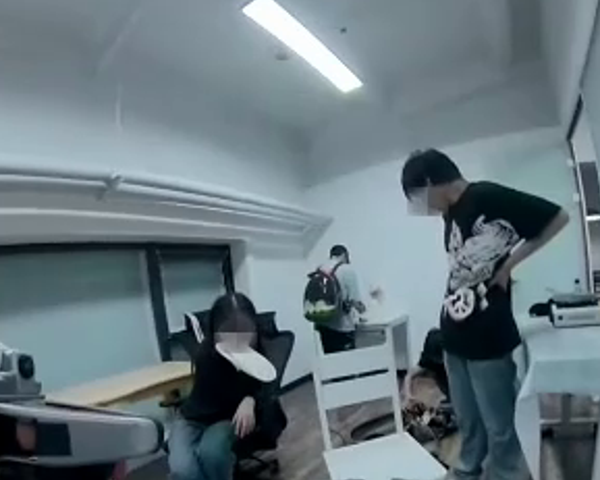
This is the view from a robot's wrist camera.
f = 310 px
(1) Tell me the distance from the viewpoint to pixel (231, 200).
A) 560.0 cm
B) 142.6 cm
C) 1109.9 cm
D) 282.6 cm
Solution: D
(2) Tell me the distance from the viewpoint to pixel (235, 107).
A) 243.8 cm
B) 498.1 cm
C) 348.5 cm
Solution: C
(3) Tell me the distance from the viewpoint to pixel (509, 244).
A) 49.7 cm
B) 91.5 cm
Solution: B
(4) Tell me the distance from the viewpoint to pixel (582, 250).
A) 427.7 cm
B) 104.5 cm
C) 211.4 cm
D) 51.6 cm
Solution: C
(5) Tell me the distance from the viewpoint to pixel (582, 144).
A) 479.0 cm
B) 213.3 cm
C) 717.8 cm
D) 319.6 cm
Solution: B
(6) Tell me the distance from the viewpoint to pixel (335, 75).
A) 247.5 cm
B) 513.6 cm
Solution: A
